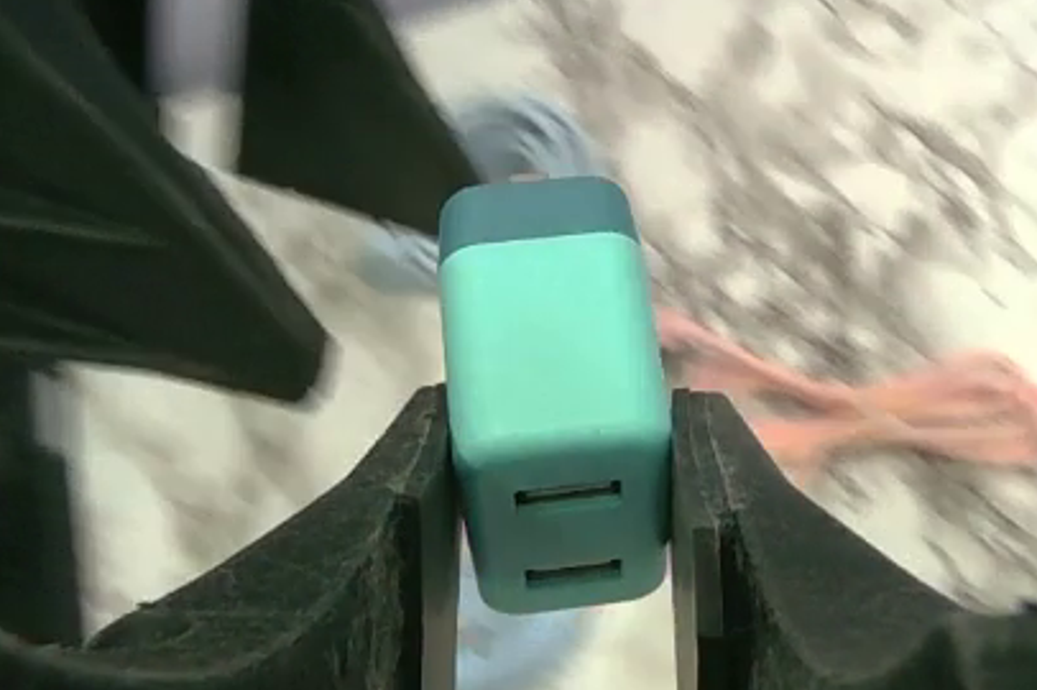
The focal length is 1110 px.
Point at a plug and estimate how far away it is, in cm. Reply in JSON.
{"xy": [552, 394], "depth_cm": 12.6}
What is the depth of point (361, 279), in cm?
60.8
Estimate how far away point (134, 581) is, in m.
0.530
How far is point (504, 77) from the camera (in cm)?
70.9
